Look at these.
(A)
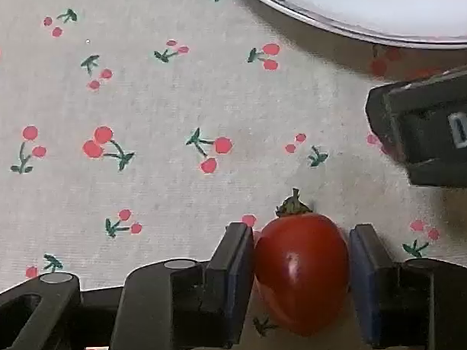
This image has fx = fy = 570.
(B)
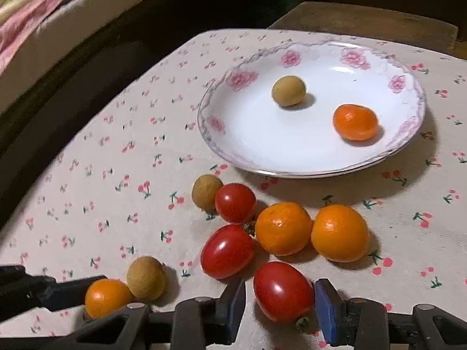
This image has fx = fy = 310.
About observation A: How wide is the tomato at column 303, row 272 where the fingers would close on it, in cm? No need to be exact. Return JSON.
{"estimate_cm": 3}
